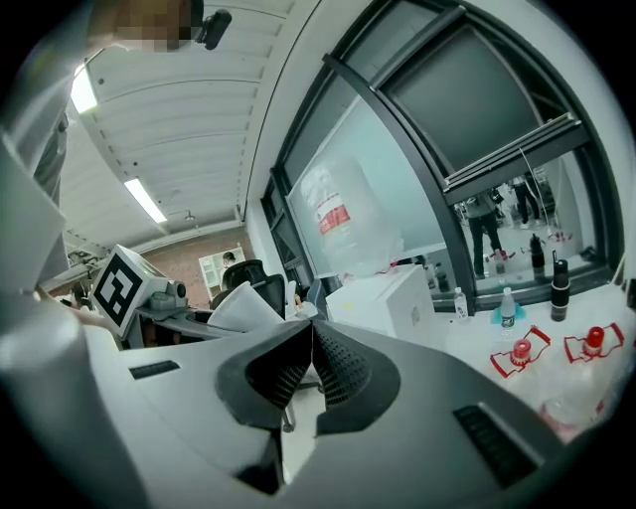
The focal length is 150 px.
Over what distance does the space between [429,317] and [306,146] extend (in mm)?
1907

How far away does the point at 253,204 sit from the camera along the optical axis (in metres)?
2.885

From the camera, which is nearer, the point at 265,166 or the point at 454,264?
the point at 454,264

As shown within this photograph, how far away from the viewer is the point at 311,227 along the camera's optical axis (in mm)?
1837

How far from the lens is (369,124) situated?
0.846m

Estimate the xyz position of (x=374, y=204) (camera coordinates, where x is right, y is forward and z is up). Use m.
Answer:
(0.191, 0.465, 0.152)

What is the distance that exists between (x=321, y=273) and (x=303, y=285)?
2.587ft

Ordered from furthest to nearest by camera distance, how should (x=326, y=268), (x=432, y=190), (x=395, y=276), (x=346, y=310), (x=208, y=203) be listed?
(x=208, y=203) > (x=326, y=268) > (x=432, y=190) > (x=346, y=310) > (x=395, y=276)

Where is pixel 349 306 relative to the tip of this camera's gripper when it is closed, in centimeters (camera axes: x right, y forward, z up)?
(11.7, 36.9, -13.5)

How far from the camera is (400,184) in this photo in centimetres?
84.0

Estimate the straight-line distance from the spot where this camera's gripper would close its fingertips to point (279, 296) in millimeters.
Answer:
933

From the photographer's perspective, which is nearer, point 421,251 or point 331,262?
point 331,262

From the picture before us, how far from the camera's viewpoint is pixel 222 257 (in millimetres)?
3024

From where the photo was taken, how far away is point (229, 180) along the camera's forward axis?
2323mm

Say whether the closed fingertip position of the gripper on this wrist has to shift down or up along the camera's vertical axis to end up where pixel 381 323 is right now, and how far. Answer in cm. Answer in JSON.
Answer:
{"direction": "down", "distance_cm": 15.2}

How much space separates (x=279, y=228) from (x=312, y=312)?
1.602 metres

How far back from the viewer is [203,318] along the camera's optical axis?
153mm

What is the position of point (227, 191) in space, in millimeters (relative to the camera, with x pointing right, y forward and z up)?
(-1747, 2575, 1157)

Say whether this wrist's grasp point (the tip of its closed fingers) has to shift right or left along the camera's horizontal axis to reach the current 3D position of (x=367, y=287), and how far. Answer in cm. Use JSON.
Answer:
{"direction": "right", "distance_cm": 17.0}

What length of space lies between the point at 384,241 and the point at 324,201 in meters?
0.236

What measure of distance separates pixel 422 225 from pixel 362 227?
2.074ft

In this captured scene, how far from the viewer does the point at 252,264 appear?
83.5 centimetres

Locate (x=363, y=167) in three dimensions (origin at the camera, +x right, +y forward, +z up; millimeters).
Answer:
(357, 1024, 629)

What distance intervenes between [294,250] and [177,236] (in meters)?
2.653

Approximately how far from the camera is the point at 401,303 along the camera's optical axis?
14.96 inches

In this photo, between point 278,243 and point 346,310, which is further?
point 278,243

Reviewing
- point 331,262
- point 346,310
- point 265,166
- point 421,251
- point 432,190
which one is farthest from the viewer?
point 265,166
